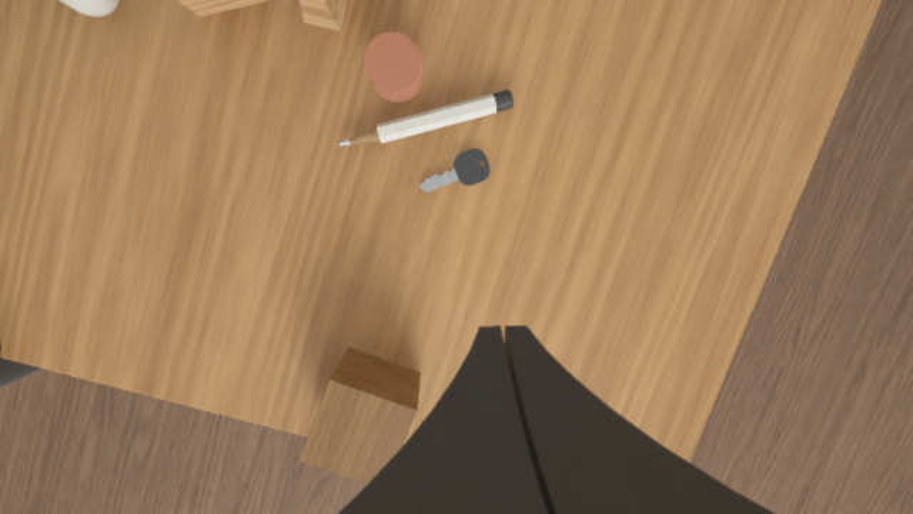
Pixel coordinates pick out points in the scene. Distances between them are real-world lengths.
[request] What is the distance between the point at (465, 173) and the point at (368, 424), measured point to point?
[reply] roughly 15.3 centimeters
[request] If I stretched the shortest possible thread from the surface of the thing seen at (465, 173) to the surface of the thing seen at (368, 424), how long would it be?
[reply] roughly 10.9 centimeters
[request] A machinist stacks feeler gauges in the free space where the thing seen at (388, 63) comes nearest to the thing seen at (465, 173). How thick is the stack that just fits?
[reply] roughly 4.2 centimeters
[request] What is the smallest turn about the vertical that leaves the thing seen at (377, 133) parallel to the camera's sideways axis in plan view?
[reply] roughly 15°
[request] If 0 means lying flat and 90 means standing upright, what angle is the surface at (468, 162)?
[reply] roughly 0°
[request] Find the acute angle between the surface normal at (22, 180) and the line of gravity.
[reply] roughly 0°
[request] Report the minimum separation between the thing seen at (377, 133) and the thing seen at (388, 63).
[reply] roughly 0.9 centimeters
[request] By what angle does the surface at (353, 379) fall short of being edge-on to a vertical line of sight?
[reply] roughly 1°
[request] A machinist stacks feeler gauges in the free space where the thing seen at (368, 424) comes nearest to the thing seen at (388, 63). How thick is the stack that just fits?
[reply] roughly 15.3 centimeters
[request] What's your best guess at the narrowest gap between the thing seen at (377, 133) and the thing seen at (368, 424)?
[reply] roughly 12.4 centimeters
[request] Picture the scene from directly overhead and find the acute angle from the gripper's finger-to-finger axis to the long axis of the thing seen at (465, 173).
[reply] roughly 20°
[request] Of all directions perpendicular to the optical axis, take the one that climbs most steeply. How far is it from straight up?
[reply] roughly 81°
